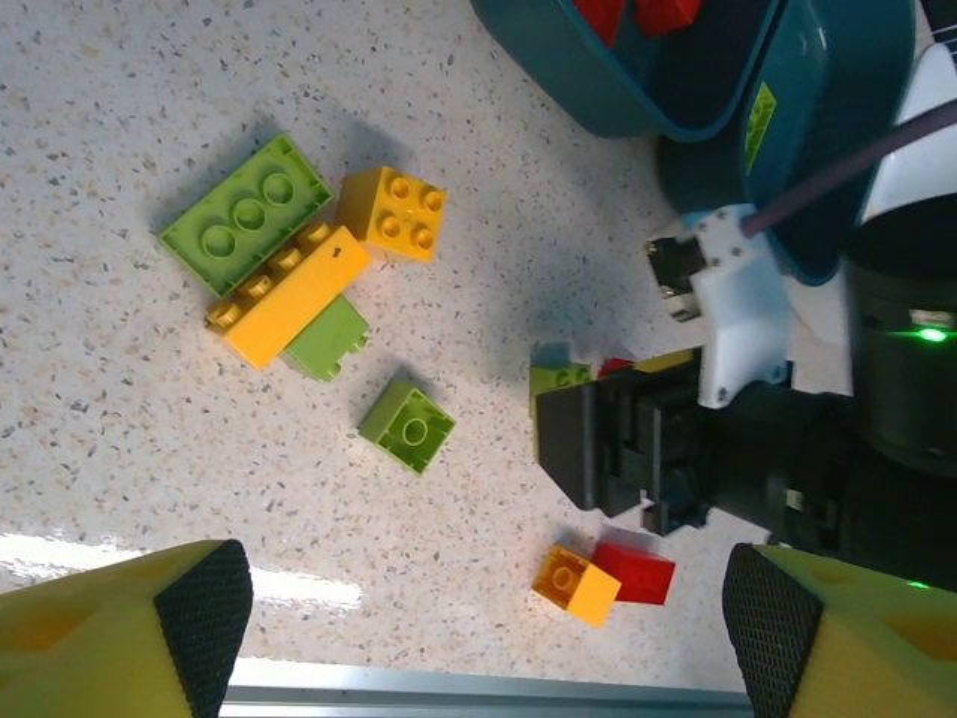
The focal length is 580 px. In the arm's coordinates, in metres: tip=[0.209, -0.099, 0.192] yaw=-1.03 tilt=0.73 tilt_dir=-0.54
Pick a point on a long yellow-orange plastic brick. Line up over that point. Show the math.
Long yellow-orange plastic brick: at (284, 296)
Going straight down, the gripper lands at: (212, 386)
Offset right in the image ~ 0.021 m
Offset up in the image ~ 0.037 m
Image right, in the arm's axes = (cos(yaw), sin(yaw)) = (cos(-1.03), sin(-1.03)) = (0.515, -0.857)
Image up, in the arm's axes = (-sin(yaw), cos(yaw)) = (0.857, 0.515)
Move = offset right * image right + offset up * image up = 0.021 * (0.515, -0.857) + 0.037 * (0.857, 0.515) = (0.043, 0.001) m
Goal = tip + move = (0.209, -0.099) + (0.043, 0.001) = (0.252, -0.098) m
Length of the move = sqrt(0.043**2 + 0.001**2) = 0.043 m
Lined up before the move (within 0.02 m)? 0.043 >= 0.02, so no
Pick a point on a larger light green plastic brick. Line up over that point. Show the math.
Larger light green plastic brick: at (245, 214)
Going straight down, the gripper lands at: (212, 386)
Offset right in the image ~ 0.014 m
Offset up in the image ~ 0.068 m
Image right, in the arm's axes = (cos(yaw), sin(yaw)) = (cos(-1.03), sin(-1.03)) = (0.515, -0.857)
Image up, in the arm's axes = (-sin(yaw), cos(yaw)) = (0.857, 0.515)
Move = offset right * image right + offset up * image up = 0.014 * (0.515, -0.857) + 0.068 * (0.857, 0.515) = (0.065, 0.023) m
Goal = tip + move = (0.209, -0.099) + (0.065, 0.023) = (0.274, -0.076) m
Length of the move = sqrt(0.065**2 + 0.023**2) = 0.069 m
Lined up before the move (within 0.02 m)? 0.069 >= 0.02, so no
